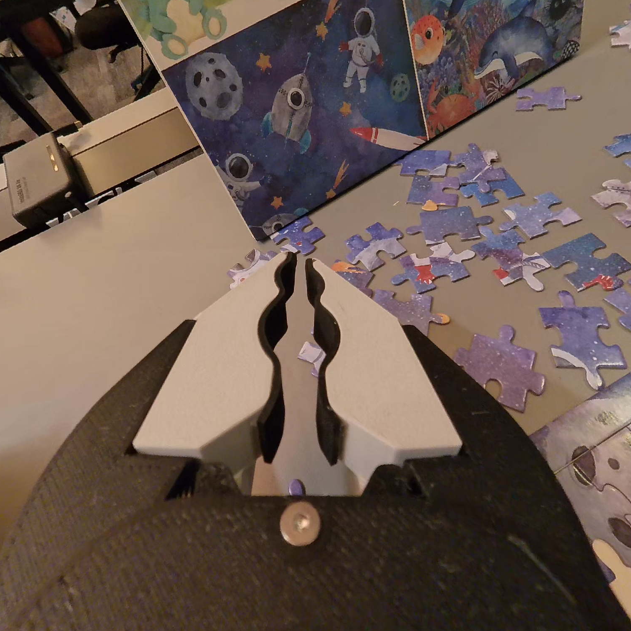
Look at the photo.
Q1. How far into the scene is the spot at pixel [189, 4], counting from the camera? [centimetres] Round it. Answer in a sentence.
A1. Looking through the camera, the spot at pixel [189, 4] is about 15 centimetres away.

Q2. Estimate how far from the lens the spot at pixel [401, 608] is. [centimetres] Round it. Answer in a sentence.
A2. In camera coordinates, the spot at pixel [401, 608] has a depth of 5 centimetres.

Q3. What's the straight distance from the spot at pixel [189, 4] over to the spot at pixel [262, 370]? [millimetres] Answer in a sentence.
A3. From the spot at pixel [189, 4] to the spot at pixel [262, 370] it is 188 millimetres.

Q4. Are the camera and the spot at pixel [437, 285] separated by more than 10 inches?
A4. No.

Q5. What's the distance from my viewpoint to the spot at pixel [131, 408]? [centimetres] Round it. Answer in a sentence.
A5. The spot at pixel [131, 408] lies at roughly 7 centimetres from the camera.

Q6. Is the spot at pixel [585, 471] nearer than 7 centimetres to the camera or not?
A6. No.

